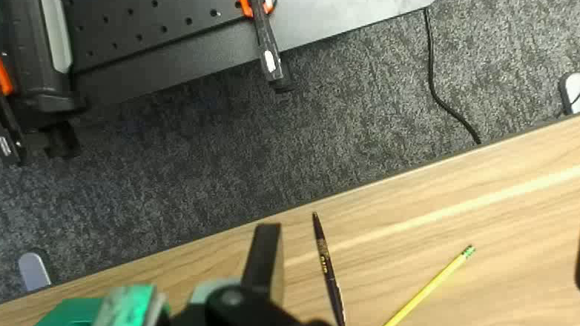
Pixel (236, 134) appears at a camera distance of 1.36 m.
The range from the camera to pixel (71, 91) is 0.58 m.
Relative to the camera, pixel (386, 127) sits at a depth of 1.33 m.
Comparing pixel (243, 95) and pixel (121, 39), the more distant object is pixel (243, 95).
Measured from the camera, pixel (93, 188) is 1.39 m away.
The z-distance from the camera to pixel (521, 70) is 1.29 m.
